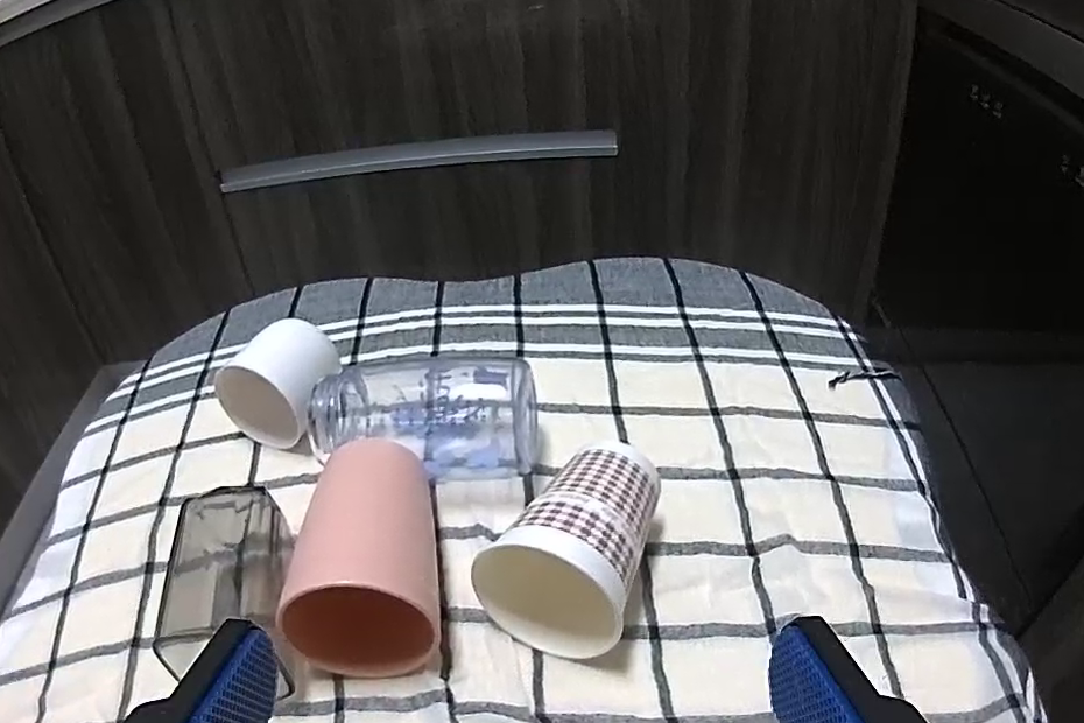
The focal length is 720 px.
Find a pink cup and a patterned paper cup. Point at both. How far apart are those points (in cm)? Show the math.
Pink cup: pixel (358, 609), depth ≈ 34.1 cm
Patterned paper cup: pixel (553, 582), depth ≈ 31.0 cm
Difference in the image plane ≈ 9.6 cm
Depth difference = 34.1 − 31.0 = 3.1 cm
Total distance = √(difference in the image plane² + depth difference²) = √(9.6² + 3.1²) = 10.1 cm
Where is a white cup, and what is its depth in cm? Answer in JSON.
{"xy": [267, 387], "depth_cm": 42.0}
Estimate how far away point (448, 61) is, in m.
0.861
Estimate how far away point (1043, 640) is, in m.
0.569
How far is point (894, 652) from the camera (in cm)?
31.2
